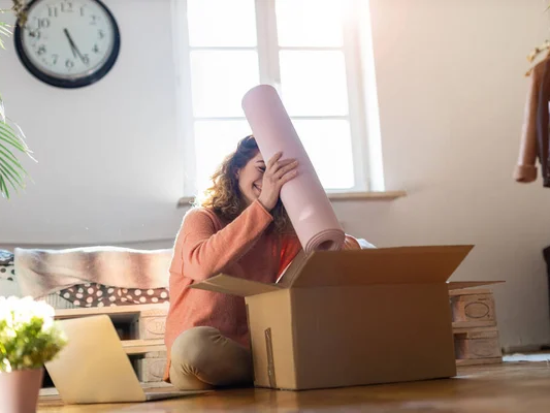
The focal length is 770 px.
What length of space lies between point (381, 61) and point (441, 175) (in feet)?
1.98

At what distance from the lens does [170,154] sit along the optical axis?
11.1 ft

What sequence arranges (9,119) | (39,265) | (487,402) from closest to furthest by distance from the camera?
1. (487,402)
2. (39,265)
3. (9,119)

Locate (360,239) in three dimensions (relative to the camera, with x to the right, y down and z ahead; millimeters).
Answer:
(369, 140, 3315)

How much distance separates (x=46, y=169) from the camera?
10.7ft

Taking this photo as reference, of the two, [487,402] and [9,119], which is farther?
[9,119]

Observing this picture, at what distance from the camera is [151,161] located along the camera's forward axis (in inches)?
132

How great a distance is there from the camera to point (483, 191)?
3.65 meters

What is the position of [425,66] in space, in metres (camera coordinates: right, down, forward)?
(0.72, -0.67, 3.66)

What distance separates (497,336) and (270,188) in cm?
137

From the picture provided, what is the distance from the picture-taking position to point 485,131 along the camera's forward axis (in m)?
3.69

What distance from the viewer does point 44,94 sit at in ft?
10.8

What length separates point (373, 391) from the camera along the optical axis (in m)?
1.40

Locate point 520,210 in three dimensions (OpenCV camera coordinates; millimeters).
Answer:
(1170, 17, 3670)

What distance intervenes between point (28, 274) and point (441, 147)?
1966 millimetres

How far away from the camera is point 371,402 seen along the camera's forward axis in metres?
1.22

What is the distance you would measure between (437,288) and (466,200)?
203 cm

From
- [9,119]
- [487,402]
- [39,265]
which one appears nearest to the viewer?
[487,402]

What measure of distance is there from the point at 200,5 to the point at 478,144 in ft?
4.84

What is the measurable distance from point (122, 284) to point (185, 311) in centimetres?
94

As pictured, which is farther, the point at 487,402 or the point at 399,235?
the point at 399,235

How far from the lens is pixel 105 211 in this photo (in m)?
3.27

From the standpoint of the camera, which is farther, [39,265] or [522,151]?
[522,151]
